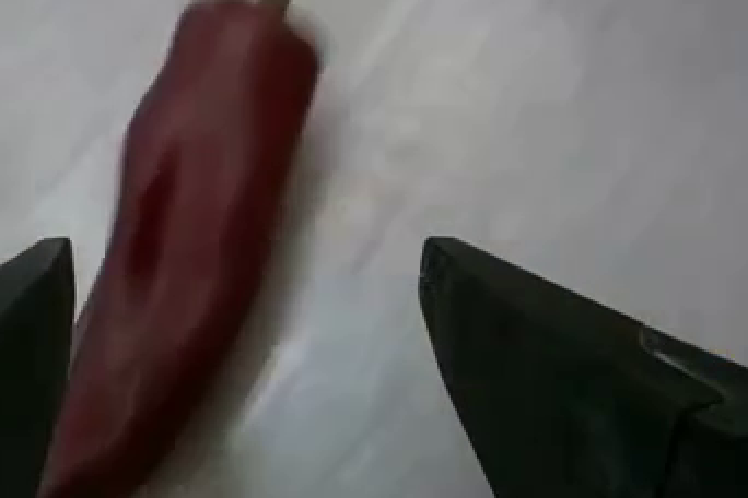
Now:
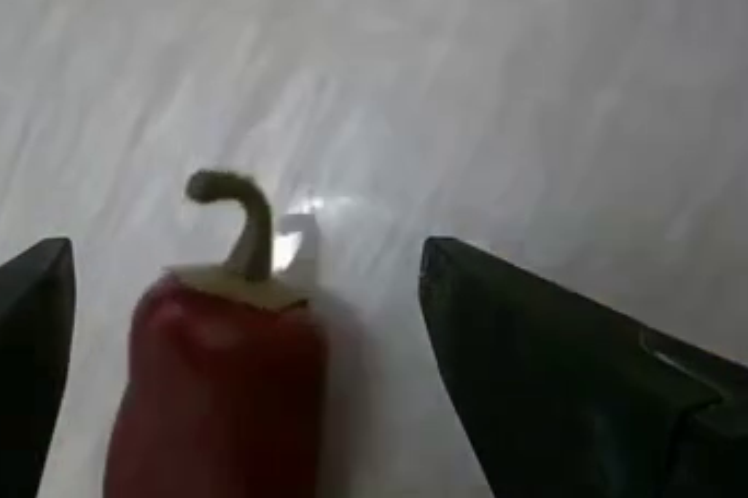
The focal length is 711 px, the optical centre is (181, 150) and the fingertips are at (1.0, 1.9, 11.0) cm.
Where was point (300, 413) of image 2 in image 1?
[287, 111]
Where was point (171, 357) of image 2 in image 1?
[206, 46]
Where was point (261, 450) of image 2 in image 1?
[255, 120]
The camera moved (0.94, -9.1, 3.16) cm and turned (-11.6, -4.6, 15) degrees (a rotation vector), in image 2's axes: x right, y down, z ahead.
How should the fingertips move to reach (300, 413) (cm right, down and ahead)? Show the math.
Match in image 1: (287, 111)
Lens distortion: small
Corrected for the turn = (287, 111) rotated by (11.6, 4.6, -15) degrees = (317, -73)
Disparity in y = -73 − 413 = -486 px
Pixels from centre = -73 − 150 = -223 px
Depth = (focal length × move down − pixels from centre × move ahead) / disparity = (711 × (-9.1) − (-223) × 3.16) / (-486) = (-6470.1 − (-704.68)) / (-486) = -5765.42 / (-486) = 11.9 cm
Right of the camera = (x − centre x) × depth / focal length = (300 − 181) × 11.9 / 711 = 2.0 cm
Down from the camera = (y − centre y) × depth / focal length = (413 − 150) × 11.9 / 711 = 4.4 cm
Offset = (right, down, depth) − fingertips = (2.0, 4.4, 11.9) − (1.0, 1.9, 11.0) = (1.0, 2.5, 0.9) cm
Would the fingertips close on that exact spot? no
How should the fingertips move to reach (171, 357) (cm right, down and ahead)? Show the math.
Match in image 1: (206, 46)
Lens distortion: small
Corrected for the turn = (206, 46) rotated by (11.6, 4.6, -15) degrees = (217, -118)
Disparity in y = -118 − 357 = -475 px
Pixels from centre = -118 − 150 = -268 px
Depth = (focal length × move down − pixels from centre × move ahead) / disparity = (711 × (-9.1) − (-268) × 3.16) / (-475) = (-6470.1 − (-846.88)) / (-475) = -5623.22 / (-475) = 11.8 cm
Right of the camera = (x − centre x) × depth / focal length = (171 − 181) × 11.8 / 711 = -0.2 cm
Down from the camera = (y − centre y) × depth / focal length = (357 − 150) × 11.8 / 711 = 3.4 cm
Offset = (right, down, depth) − fingertips = (-0.2, 3.4, 11.8) − (1.0, 1.9, 11.0) = (-1.2, 1.5, 0.8) cm
Would the fingertips close on that exact spot? maybe
